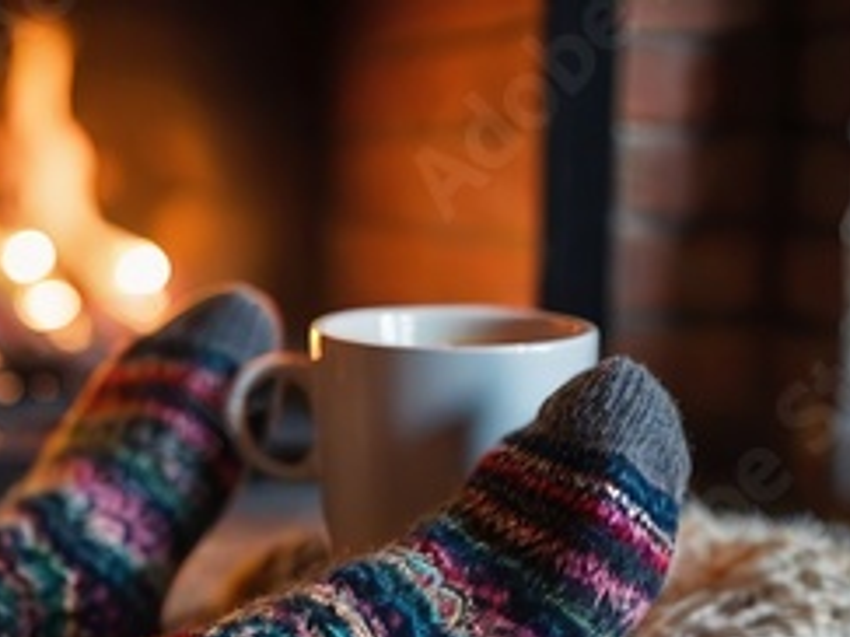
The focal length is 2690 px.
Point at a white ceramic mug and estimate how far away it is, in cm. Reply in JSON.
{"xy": [411, 404], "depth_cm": 92.3}
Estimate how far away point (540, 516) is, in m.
0.87
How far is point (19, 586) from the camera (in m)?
0.97
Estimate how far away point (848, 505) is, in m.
1.31
